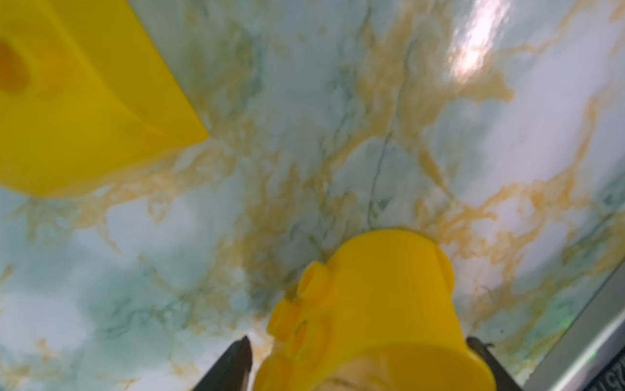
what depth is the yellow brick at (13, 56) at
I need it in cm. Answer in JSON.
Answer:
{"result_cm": 5.1}
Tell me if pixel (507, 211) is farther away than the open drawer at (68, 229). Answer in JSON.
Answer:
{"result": null}
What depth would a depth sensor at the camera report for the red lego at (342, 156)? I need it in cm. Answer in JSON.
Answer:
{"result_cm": null}
